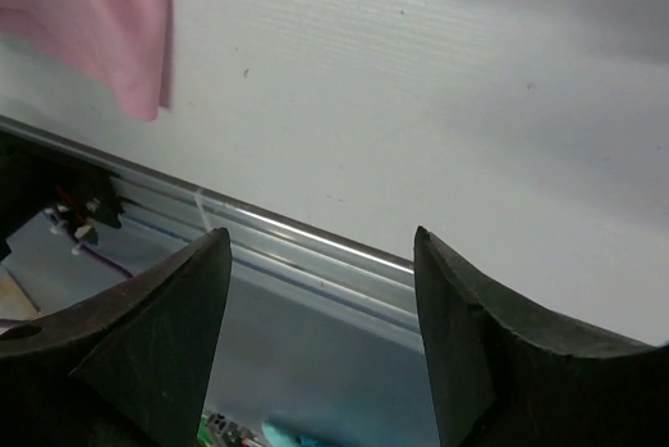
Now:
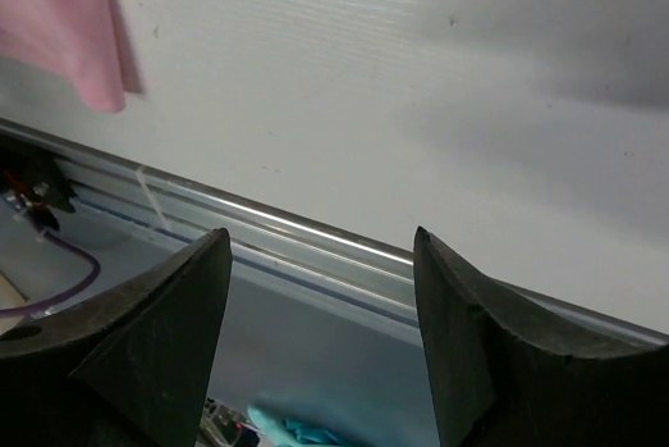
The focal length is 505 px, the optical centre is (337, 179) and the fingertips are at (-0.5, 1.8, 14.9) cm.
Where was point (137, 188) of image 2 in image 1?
[191, 208]
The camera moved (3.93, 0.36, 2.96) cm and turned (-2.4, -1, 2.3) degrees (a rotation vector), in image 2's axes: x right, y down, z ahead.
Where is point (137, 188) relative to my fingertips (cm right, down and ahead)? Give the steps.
Same point in image 1: (191, 208)
Lens distortion: small
Corrected for the turn = (191, 208) rotated by (2.4, 1, -2.3) degrees = (202, 192)
Shift in x = 202 - 137 = 65 px
Pixels from centre = 202 - 337 = -135 px
Depth = (focal length * move right - pixels from centre * move ahead) / shift = (505 * 3.93 - (-135) * 2.96) / 65 = (1984.65 - (-399.6)) / 65 = 2384.25 / 65 = 36.7 cm
Right of the camera = (x - centre x) * depth / focal length = (137 - 337) * 36.7 / 505 = -14.5 cm
Down from the camera = (y - centre y) * depth / focal length = (188 - 179) * 36.7 / 505 = 0.7 cm
From the fingertips = (right, down, depth) - fingertips = (-14.5, 0.7, 36.7) - (-0.5, 1.8, 14.9) = (-14.0, -1.1, 21.8) cm
Is that point where the fingertips would close? no
